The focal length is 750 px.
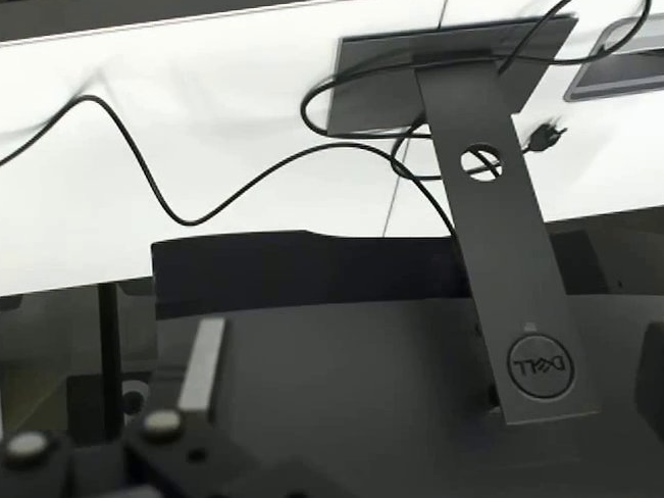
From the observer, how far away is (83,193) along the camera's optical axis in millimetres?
934

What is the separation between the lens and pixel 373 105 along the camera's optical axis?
83.1cm

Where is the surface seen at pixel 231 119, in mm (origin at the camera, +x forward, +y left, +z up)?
(825, 112, 143)

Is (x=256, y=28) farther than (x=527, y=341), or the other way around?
(x=256, y=28)

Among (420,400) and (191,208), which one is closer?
(420,400)

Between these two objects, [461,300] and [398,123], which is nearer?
[461,300]

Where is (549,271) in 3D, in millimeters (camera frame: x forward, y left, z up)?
(665, -189, -20)

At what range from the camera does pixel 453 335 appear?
0.710 meters

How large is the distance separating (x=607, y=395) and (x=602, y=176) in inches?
19.83

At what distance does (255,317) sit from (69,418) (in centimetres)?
442.9

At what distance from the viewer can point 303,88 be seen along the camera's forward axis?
0.791 meters

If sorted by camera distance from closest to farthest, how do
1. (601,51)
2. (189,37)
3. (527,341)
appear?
(527,341), (189,37), (601,51)

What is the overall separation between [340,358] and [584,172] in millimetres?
613

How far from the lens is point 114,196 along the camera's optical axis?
3.137 feet

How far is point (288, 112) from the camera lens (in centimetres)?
83.1

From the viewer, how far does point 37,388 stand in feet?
14.746

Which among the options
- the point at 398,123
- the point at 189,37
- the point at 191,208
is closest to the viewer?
the point at 189,37

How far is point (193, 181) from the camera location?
37.69 inches

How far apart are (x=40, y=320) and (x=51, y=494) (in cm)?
445.3

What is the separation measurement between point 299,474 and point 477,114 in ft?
2.226

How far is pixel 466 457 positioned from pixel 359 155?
0.437m

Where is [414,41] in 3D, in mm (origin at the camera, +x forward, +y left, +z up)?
(735, -79, 202)

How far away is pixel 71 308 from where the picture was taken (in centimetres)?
415.9
